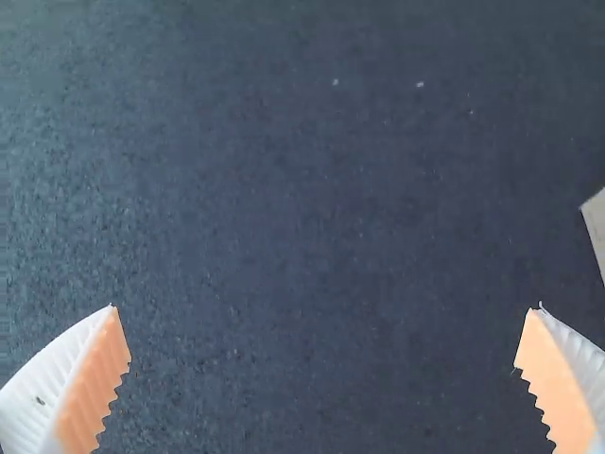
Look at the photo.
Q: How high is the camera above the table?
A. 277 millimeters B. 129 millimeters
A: A
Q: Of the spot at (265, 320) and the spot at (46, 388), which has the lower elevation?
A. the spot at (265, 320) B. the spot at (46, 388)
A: A
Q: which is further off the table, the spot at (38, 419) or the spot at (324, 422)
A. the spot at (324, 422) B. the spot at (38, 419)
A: B
